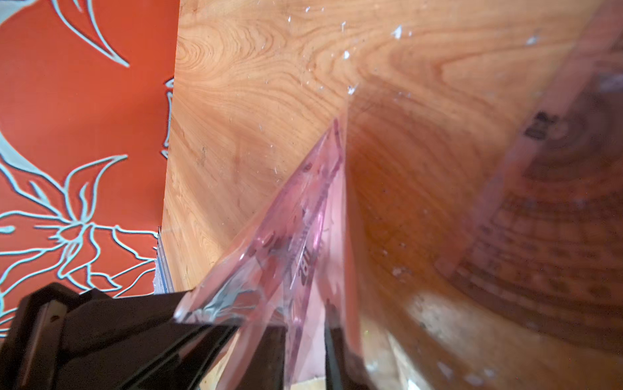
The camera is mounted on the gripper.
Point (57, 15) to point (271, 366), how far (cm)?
That's roughly 55.3 centimeters.
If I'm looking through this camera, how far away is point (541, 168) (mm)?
It's 63 millimeters away.
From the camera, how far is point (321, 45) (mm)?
I'd estimate 125 millimeters.
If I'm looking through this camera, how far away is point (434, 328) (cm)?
That's 8.4 centimeters.
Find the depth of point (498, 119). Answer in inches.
I'd estimate 2.7 inches.
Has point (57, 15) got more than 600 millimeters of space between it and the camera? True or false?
False.
